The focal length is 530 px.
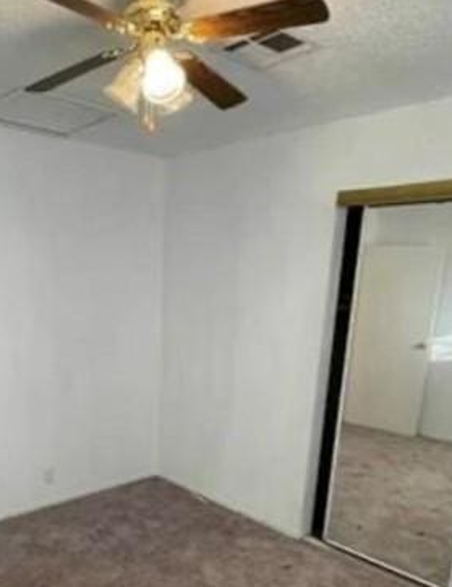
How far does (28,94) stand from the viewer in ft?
8.20

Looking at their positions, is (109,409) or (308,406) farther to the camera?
(109,409)

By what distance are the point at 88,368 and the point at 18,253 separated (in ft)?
2.87

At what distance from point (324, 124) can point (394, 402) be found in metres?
1.64

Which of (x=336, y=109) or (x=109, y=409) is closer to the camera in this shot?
(x=336, y=109)

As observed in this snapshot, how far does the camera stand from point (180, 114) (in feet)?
9.31

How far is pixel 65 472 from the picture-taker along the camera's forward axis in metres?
3.32

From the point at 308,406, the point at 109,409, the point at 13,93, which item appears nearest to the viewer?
the point at 13,93

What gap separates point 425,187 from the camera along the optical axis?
269cm

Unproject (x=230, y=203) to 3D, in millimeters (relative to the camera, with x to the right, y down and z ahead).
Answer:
(-1, -506, 3435)

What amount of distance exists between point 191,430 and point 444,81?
7.87 feet

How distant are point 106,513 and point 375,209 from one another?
7.81ft

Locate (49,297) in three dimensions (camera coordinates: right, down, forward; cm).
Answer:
(-110, 4, 321)

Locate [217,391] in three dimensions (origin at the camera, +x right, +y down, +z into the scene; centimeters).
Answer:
(-7, 67, 349)

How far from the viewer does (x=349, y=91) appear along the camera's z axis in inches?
102

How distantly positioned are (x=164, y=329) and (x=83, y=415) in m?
0.88

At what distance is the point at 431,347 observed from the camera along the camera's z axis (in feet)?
10.5

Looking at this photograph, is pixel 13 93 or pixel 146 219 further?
pixel 146 219

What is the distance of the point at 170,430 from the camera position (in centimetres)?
382

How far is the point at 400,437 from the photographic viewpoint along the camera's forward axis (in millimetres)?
3358

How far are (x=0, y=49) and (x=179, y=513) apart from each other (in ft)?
8.79

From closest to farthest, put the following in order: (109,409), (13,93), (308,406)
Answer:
(13,93) < (308,406) < (109,409)

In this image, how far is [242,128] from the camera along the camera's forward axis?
10.3 feet
